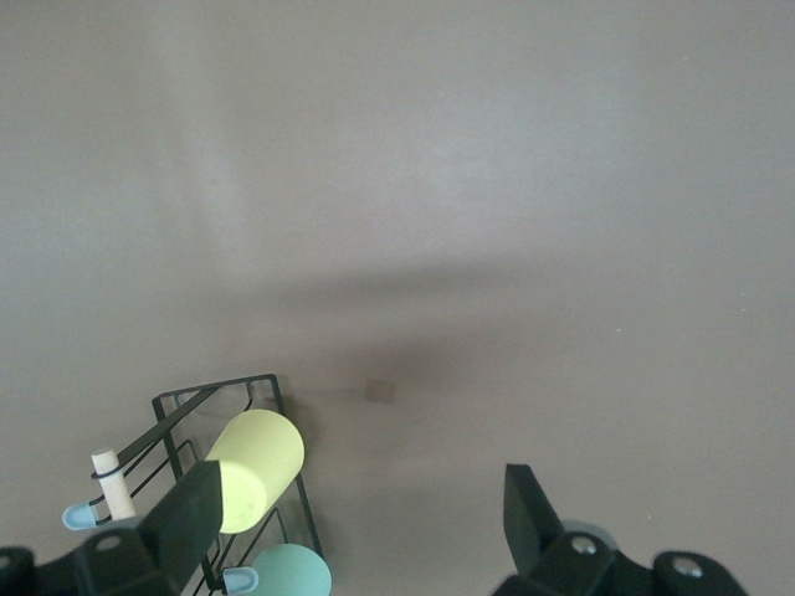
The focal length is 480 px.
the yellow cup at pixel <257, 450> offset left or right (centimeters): 9.9 left
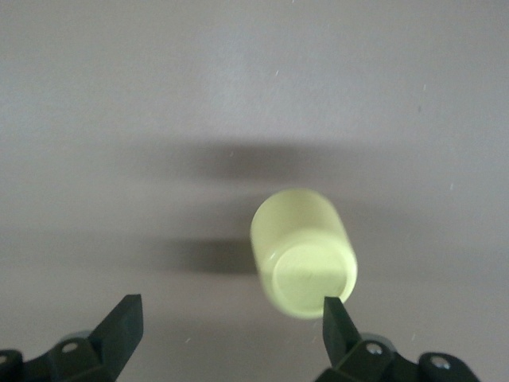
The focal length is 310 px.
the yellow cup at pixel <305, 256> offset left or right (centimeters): 3.9 right
